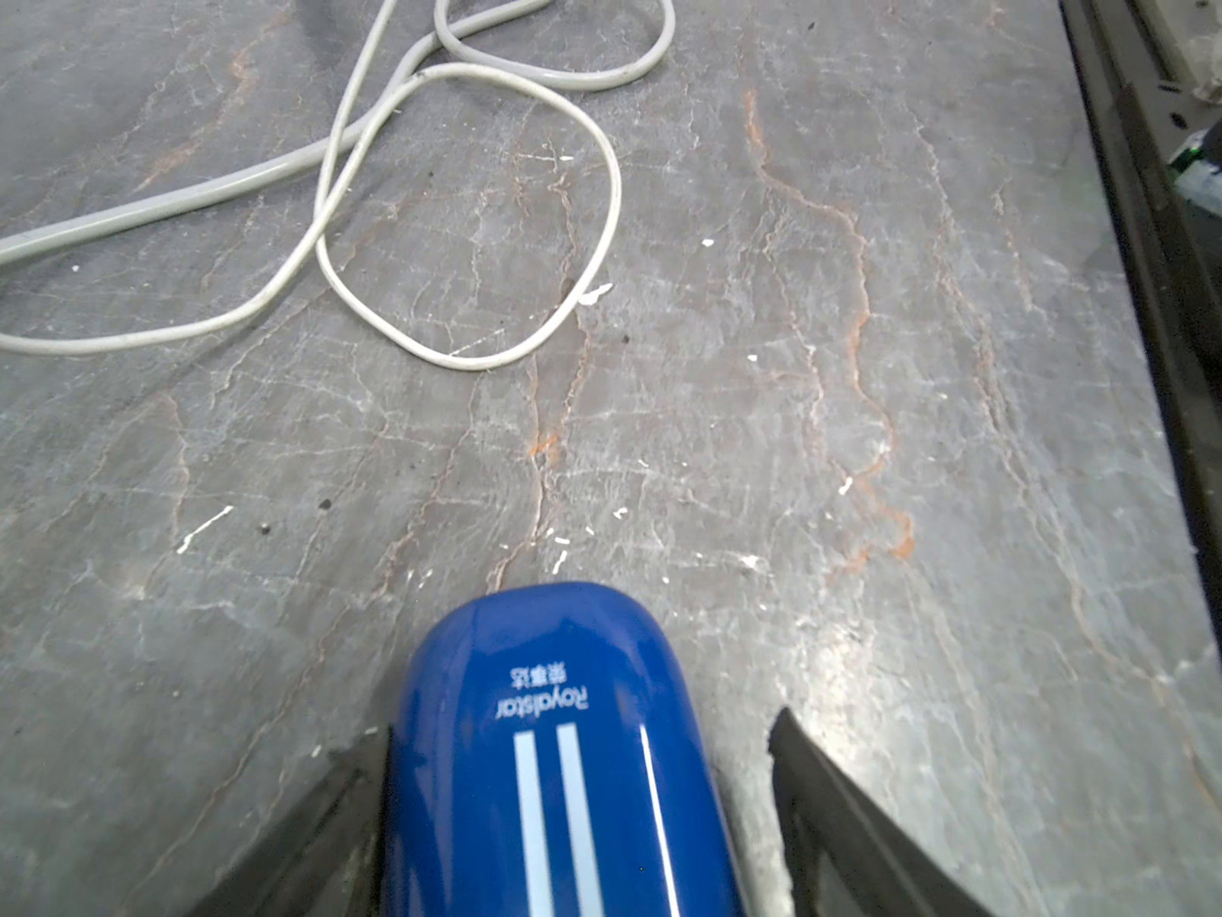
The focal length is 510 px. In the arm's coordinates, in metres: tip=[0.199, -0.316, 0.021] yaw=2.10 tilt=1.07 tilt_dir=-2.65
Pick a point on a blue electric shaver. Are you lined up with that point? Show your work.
Blue electric shaver: pixel (548, 762)
Spot straight below the gripper: (580, 753)
Offset right in the image: about -0.006 m
Offset up in the image: about -0.004 m
Image right, in the arm's axes = (cos(yaw), sin(yaw)) = (cos(2.10), sin(2.10)) = (-0.505, 0.863)
Image up, in the arm's axes = (-sin(yaw), cos(yaw)) = (-0.863, -0.505)
Move = offset right * image right + offset up * image up = -0.006 * (-0.505, 0.863) + (-0.004) * (-0.863, -0.505) = (0.006, -0.003) m
New position = tip + move = (0.199, -0.316) + (0.006, -0.003) = (0.205, -0.319) m
Distance to move = sqrt(0.006^2 + (-0.003)^2) = 0.007 m
Lined up (within 0.02 m)? 0.007 < 0.02, so yes
